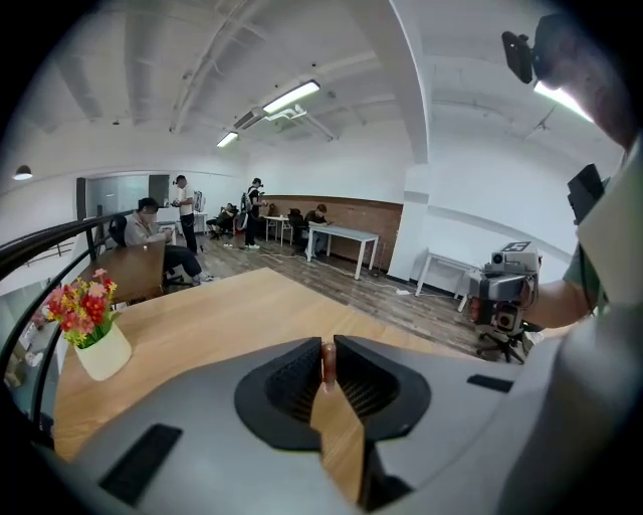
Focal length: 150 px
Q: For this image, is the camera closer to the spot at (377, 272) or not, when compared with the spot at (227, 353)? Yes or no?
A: No
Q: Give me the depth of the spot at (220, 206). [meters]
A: Roughly 4.55 m
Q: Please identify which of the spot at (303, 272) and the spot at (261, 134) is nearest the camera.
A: The spot at (303, 272)
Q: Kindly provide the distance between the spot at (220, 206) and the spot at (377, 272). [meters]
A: Roughly 5.41 m
